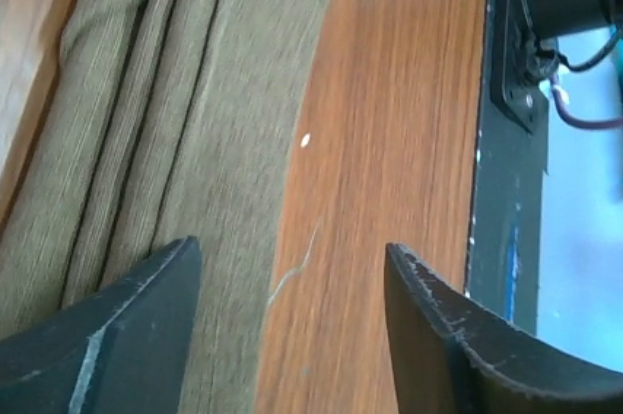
Measured sideways from the fingers, the position of the cloth at <190, 38> is 0.029m left.
Only counting the approach direction, the cloth at <190, 38> is forward of the fingertip plane by 0.052m.
